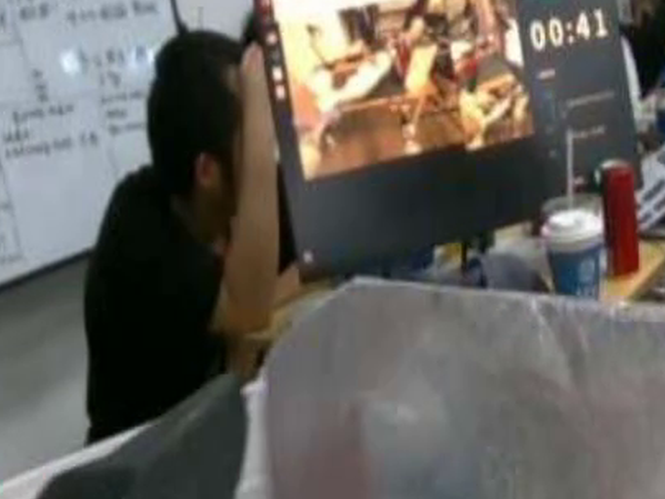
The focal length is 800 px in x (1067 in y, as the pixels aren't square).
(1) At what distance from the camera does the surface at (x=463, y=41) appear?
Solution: Roughly 134.5 centimeters.
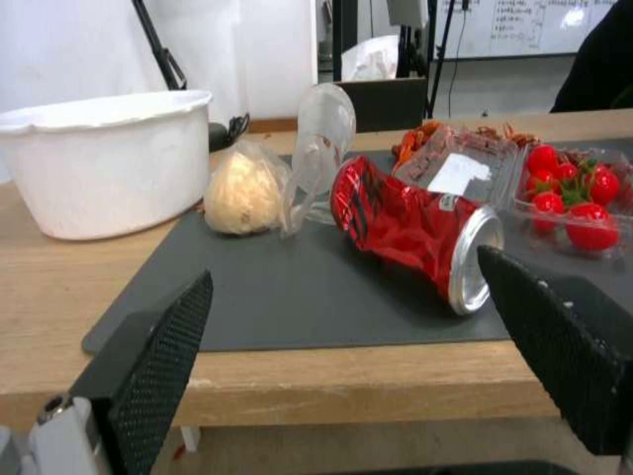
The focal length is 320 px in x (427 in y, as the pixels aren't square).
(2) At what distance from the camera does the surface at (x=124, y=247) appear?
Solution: Roughly 33.6 centimeters.
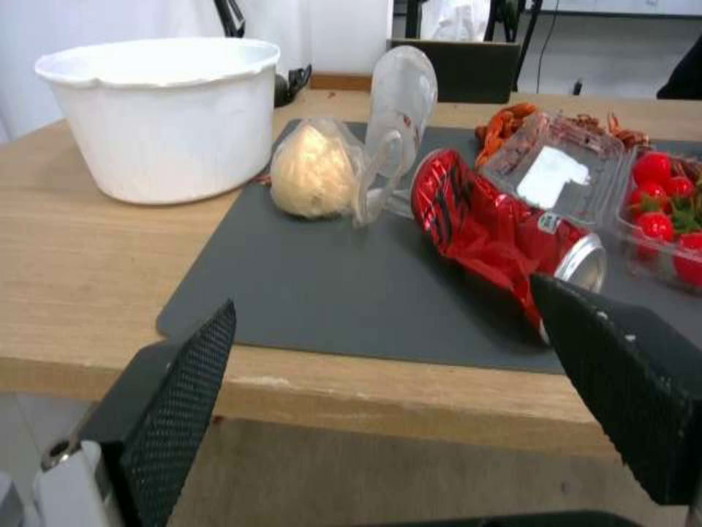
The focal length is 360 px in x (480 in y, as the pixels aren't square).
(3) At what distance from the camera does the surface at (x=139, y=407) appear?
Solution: Roughly 7.6 centimeters.
